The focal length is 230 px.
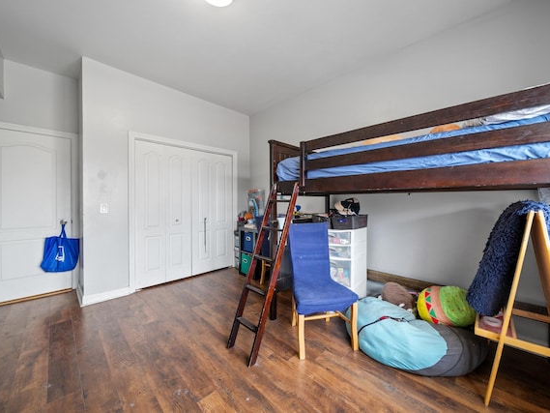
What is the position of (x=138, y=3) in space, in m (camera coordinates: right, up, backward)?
(-1.14, 1.71, -2.03)

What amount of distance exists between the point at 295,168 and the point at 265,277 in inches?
80.4

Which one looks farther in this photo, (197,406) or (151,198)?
(151,198)

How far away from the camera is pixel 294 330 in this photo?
7.00ft

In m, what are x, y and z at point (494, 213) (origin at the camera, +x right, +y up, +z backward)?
(1.92, -0.06, -1.89)

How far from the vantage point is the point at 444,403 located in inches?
50.9

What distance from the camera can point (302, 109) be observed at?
351cm

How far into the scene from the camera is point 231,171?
424 cm

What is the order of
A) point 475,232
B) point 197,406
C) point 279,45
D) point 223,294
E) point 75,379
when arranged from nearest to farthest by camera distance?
point 197,406
point 75,379
point 475,232
point 279,45
point 223,294

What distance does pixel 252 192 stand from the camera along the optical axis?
421 centimetres

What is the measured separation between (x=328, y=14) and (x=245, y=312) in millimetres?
3021

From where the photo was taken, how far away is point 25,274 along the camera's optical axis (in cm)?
302

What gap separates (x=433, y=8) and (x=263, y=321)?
296 centimetres

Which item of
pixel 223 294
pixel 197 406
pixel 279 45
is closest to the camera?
pixel 197 406

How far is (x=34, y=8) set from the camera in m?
2.12

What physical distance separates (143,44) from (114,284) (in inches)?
111

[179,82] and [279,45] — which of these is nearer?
[279,45]

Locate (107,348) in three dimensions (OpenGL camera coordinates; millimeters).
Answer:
(-1349, -1156, -1971)

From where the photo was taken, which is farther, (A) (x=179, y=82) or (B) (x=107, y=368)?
(A) (x=179, y=82)

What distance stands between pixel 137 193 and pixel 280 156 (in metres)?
2.08

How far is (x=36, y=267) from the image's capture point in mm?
3079

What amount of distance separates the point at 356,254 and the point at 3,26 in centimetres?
407

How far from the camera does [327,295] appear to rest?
69.2 inches
